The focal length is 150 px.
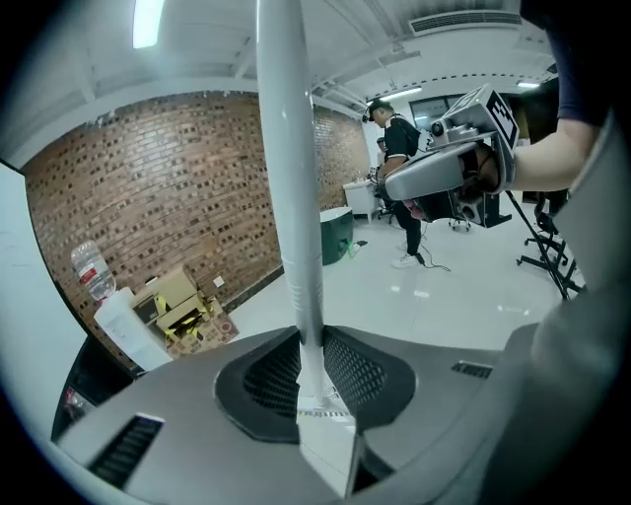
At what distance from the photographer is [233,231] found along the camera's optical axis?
1483 mm

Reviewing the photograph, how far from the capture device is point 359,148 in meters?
3.318

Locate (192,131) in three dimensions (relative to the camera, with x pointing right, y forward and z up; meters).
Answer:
(-1.184, 1.009, 1.147)

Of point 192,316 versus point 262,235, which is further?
point 262,235

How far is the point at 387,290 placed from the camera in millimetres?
1231

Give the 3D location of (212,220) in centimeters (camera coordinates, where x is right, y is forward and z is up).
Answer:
(-99.0, 131.4, 26.2)

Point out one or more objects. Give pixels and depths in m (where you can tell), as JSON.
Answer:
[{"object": "green bin", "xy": [334, 233], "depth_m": 1.679}, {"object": "person", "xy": [405, 147]}, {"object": "broom", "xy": [292, 198]}]

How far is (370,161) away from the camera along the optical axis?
12.235ft

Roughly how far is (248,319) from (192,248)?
2.908 ft

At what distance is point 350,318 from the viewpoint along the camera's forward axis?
109.5 cm

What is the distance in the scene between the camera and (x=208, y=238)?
4.278ft

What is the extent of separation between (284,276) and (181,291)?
1.206 meters

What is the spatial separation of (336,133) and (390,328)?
338.3 centimetres

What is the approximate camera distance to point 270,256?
6.075 feet

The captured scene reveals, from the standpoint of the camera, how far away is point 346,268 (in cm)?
172.9

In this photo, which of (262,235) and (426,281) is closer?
(426,281)

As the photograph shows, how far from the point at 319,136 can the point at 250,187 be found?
1681mm

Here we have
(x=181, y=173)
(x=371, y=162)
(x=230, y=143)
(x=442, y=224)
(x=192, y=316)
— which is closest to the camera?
(x=192, y=316)
